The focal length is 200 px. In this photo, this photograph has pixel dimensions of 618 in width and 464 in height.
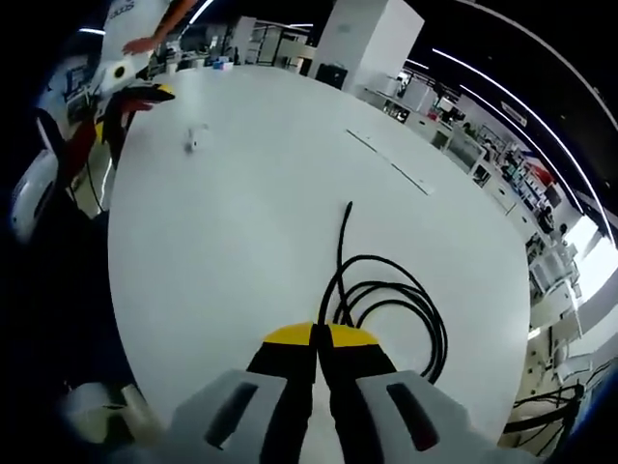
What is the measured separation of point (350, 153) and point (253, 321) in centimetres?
40.0

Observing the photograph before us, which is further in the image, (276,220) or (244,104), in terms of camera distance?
(244,104)

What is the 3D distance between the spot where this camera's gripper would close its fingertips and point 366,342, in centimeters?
4.3

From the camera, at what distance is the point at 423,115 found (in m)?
2.026

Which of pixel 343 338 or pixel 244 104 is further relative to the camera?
pixel 244 104

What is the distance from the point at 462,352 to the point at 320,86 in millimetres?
1434

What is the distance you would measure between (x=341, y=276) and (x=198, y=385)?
18.0cm

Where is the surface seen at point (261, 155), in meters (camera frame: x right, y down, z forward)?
(-0.103, -0.142, 0.328)

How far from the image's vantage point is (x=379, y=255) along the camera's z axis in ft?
0.846

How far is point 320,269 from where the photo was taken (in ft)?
0.718

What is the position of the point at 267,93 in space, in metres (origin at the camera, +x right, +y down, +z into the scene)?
(-0.203, -0.561, 0.642)

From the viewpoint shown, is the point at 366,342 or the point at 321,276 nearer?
the point at 366,342

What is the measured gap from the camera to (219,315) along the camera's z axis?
0.155 m

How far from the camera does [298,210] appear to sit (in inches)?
10.49

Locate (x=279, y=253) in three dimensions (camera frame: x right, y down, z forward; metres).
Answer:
(-0.043, 0.019, 0.216)

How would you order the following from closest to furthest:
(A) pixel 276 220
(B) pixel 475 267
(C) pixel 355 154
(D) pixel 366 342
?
(D) pixel 366 342
(A) pixel 276 220
(B) pixel 475 267
(C) pixel 355 154

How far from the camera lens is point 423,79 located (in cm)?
394.8

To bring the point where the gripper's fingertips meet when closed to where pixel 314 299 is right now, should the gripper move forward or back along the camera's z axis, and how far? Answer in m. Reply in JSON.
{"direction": "forward", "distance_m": 0.067}

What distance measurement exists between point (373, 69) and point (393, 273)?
333.6cm

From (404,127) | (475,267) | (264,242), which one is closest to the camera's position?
(264,242)

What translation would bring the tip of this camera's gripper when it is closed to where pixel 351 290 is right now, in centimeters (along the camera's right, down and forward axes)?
(2.3, 0.3, 8.5)

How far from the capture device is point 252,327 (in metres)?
0.159

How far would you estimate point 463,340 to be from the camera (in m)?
0.205

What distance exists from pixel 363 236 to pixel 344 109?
699 millimetres

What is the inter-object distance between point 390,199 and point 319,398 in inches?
13.03

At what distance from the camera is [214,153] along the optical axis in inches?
11.74

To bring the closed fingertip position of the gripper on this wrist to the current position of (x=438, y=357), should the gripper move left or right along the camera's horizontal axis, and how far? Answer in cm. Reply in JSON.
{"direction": "right", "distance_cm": 13.0}
